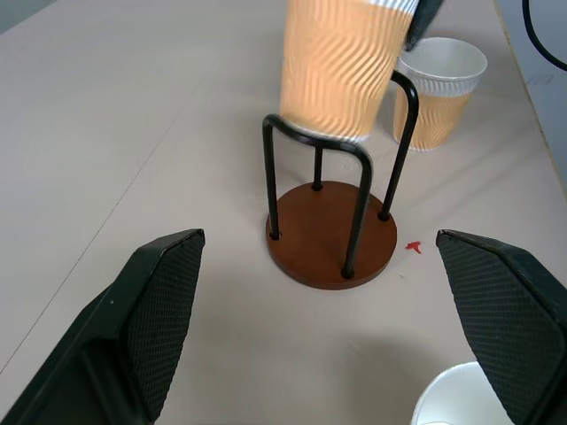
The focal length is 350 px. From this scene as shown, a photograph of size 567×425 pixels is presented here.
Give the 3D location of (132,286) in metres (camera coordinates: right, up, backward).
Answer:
(-0.029, -0.014, -0.067)

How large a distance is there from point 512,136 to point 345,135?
268 millimetres

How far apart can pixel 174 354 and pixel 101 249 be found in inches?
9.76

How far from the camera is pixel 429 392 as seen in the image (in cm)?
13.4

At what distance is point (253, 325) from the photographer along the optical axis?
24.2 centimetres

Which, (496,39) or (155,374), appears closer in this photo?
(155,374)

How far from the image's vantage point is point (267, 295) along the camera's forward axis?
257 mm

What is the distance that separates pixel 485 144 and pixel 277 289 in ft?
0.85

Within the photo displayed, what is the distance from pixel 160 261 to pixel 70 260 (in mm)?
263

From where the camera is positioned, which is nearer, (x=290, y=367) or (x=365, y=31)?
(x=365, y=31)

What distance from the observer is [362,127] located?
187 mm

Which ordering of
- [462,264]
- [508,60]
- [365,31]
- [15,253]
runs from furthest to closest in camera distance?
[508,60]
[15,253]
[365,31]
[462,264]

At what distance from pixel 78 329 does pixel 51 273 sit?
26.9 cm

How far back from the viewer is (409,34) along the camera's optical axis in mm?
178

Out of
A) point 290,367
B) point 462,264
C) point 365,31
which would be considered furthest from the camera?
point 290,367

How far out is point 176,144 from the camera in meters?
0.37

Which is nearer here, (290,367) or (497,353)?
(497,353)

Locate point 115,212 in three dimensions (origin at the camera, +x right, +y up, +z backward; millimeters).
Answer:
(-153, 2, -316)

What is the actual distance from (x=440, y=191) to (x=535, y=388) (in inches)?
10.66

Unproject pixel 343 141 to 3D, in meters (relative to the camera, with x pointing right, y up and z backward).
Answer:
(0.030, 0.038, -0.180)

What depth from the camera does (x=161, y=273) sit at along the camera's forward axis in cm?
7.3

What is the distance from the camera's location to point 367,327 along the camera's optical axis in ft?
0.79

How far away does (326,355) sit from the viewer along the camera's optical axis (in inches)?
9.02
